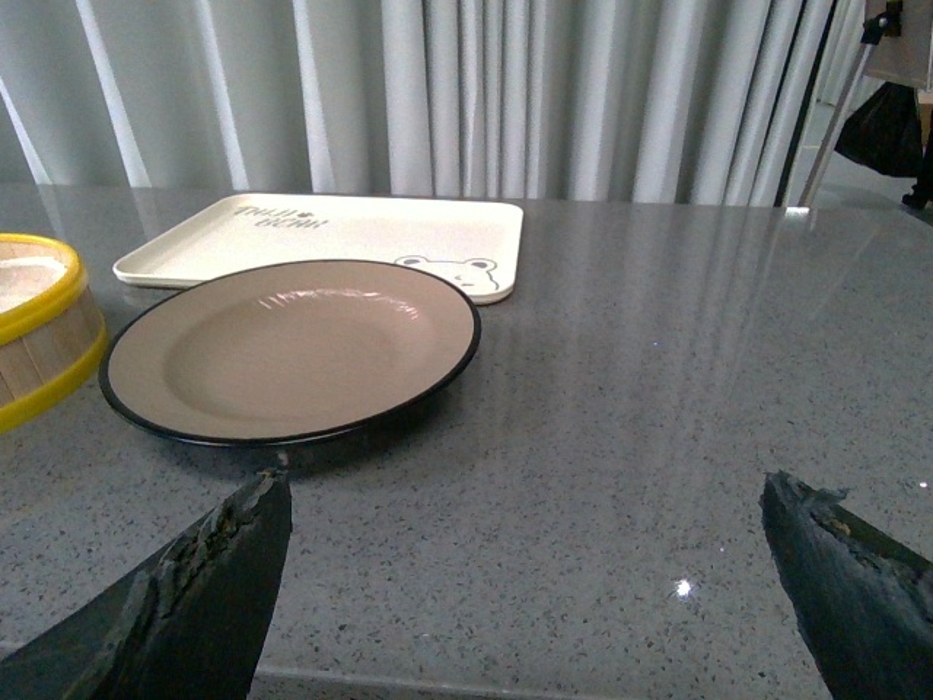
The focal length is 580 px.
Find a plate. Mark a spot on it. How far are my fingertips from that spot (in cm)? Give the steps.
Where the fingertips would meet: at (512, 487), depth ≈ 10.0 cm
Plate: at (286, 353), depth ≈ 39.2 cm
Forward = object depth - fingertip depth = 39.2 - 10.0 = 29.2 cm
Right of the fingertips ≈ -13.0 cm
Down from the fingertips ≈ -2.5 cm
Straight-line distance = √(forward² + right² + down²) = √(29.2² + (-13.0)² + (-2.5)²) = 32.1 cm
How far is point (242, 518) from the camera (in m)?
0.08
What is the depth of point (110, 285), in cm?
54.6
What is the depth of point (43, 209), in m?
0.75
